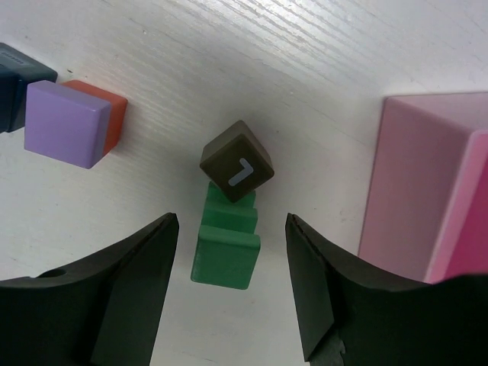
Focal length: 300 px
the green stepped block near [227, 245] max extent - 1.8 inches
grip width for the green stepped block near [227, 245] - 1.2 inches
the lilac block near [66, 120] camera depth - 4.9 inches
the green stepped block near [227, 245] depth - 5.5 inches
